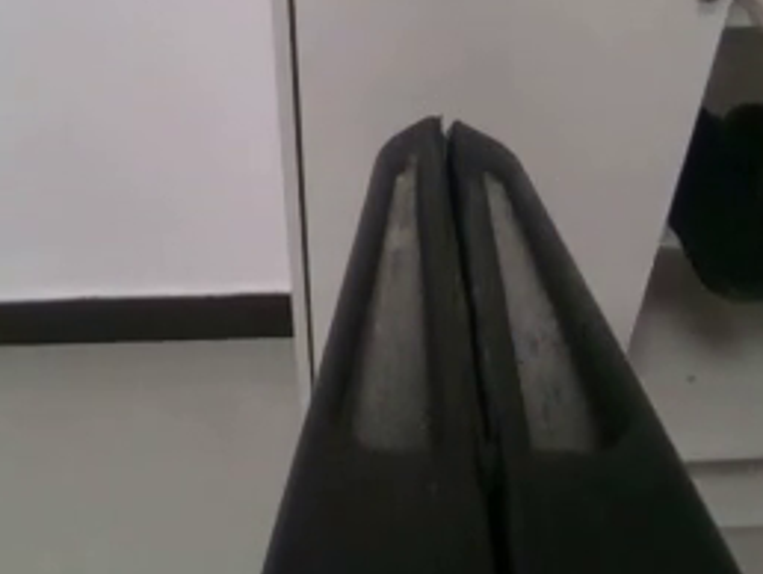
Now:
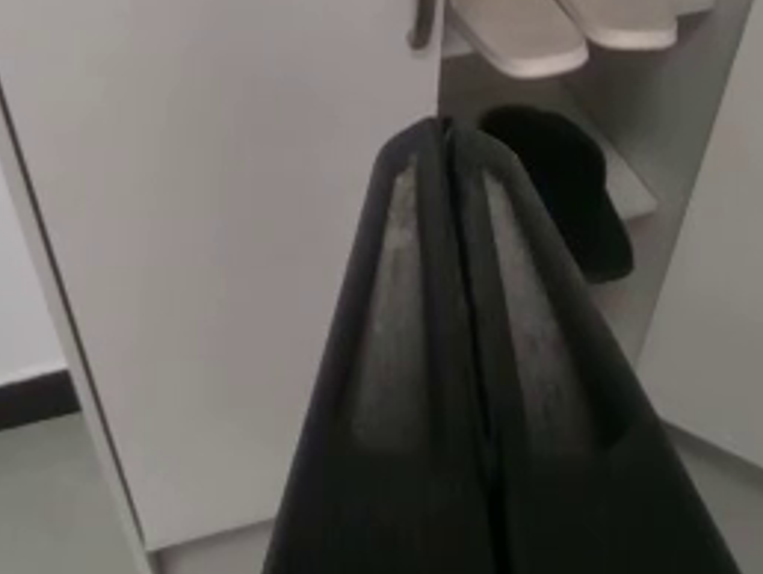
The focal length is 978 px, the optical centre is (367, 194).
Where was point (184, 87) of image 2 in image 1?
[465, 6]
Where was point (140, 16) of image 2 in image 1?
out of view
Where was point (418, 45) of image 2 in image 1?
out of view
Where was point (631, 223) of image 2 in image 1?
out of view
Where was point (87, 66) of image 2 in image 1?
out of view
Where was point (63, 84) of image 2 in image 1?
out of view
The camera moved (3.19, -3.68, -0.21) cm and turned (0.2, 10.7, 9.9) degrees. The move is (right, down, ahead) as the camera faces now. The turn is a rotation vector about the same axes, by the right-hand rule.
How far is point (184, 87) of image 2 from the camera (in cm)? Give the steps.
Same point in image 1: (465, 6)
Lens distortion: small
Corrected for the turn = (465, 6) rotated by (-0.2, -10.7, -9.9) degrees = (249, 11)
Disparity in y = 11 − 87 = -76 px
Pixels from centre = 11 − 194 = -183 px
Depth = (focal length × move down − pixels from centre × move ahead) ÷ disparity = (978 × (-3.68) − (-183) × (-0.21)) ÷ (-76) = (-3599.04 − 38.43) ÷ (-76) = -3637.47 ÷ (-76) = 47.9 cm
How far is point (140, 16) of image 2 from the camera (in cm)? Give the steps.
Same point in image 1: out of view, so can't triangulate
Depth by eye ≈ 44.8 cm
